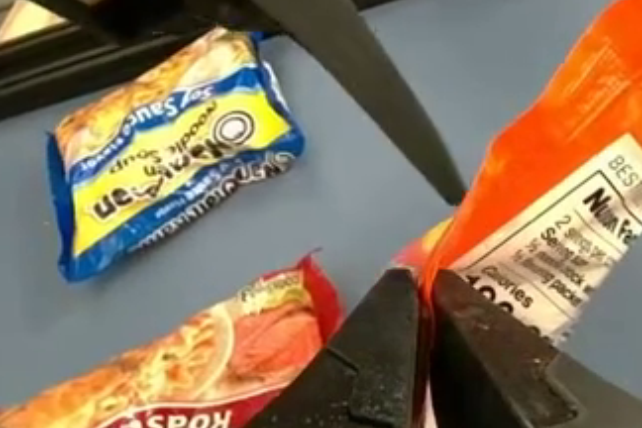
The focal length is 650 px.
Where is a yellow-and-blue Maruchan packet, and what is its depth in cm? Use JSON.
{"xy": [191, 131], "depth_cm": 32.3}
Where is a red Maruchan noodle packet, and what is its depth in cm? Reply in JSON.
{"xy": [187, 385], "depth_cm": 21.2}
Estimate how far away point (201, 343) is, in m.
0.22
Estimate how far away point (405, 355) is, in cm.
7.5
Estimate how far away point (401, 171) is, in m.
0.29
